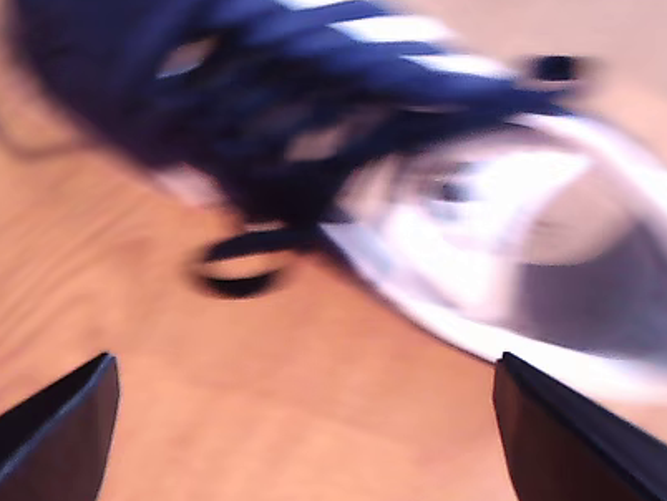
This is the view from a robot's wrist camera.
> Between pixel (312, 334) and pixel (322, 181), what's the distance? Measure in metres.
0.096
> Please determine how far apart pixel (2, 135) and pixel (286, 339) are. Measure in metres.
0.136
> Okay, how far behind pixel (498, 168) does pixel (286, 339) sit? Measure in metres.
0.079
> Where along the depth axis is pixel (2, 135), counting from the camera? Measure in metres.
0.285
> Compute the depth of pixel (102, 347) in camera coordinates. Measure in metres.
0.292
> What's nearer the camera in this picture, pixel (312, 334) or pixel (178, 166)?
pixel (178, 166)
